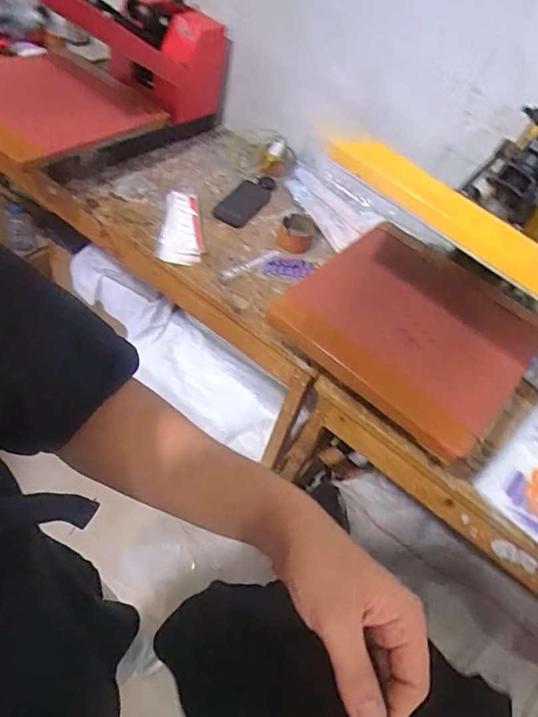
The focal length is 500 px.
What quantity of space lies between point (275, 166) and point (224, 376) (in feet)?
1.997

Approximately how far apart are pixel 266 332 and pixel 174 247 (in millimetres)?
265

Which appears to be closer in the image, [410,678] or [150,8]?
[410,678]

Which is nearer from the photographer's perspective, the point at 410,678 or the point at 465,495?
the point at 410,678

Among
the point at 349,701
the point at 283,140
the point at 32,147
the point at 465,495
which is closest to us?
the point at 349,701

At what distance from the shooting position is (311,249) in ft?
3.591

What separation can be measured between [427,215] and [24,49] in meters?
1.220

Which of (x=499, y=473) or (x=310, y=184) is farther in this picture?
(x=310, y=184)

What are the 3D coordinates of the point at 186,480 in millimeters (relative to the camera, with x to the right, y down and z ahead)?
(-62, 92, 376)

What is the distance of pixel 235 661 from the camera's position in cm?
53.3

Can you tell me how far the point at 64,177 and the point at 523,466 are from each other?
106.0 centimetres

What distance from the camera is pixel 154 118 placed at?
3.655 feet

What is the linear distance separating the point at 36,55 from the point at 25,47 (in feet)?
0.200

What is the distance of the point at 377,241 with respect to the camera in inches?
39.51

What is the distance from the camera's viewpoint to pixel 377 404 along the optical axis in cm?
76.4

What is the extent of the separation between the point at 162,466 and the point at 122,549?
3.811 ft

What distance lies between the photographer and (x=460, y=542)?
52.56 inches

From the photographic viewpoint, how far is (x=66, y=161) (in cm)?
104.1

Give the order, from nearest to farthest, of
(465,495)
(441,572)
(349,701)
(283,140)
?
(349,701), (465,495), (283,140), (441,572)

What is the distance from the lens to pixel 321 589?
304 millimetres

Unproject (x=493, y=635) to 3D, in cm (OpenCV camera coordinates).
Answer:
(57.7, 71.3, 128.9)

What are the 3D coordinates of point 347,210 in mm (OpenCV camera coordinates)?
(189, -354, 1199)

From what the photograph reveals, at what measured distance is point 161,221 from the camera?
40.75 inches
